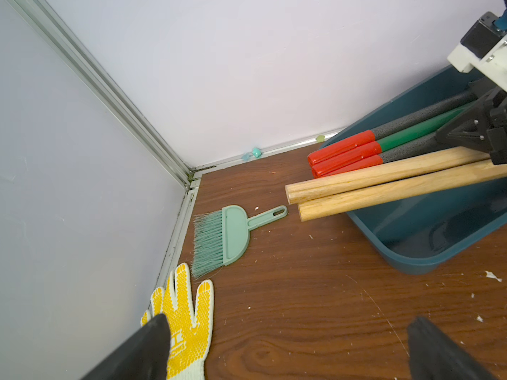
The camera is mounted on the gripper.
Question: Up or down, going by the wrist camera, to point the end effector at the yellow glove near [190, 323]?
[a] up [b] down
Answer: b

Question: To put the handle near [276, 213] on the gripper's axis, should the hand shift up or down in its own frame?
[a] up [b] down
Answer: b

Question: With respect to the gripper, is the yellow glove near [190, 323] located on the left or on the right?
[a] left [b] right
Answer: a

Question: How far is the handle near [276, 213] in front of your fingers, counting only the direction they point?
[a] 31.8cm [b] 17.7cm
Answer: a

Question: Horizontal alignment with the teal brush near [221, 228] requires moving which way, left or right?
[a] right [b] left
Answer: b

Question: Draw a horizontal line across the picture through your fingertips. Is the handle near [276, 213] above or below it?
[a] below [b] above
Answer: b

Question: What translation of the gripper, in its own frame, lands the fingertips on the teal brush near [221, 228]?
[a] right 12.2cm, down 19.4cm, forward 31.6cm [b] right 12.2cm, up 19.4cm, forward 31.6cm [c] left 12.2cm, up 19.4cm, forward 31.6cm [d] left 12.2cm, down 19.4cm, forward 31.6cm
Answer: d

